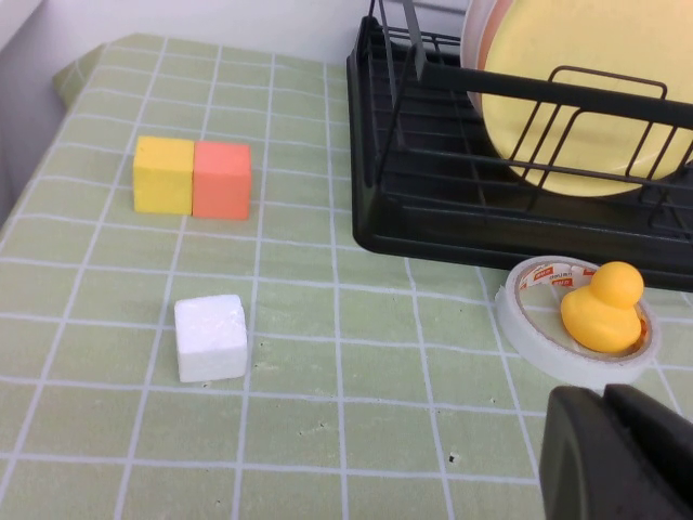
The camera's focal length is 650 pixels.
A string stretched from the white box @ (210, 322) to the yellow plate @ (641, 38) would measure 0.350 m.
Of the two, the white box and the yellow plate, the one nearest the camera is the white box.
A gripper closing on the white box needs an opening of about 0.033 m.
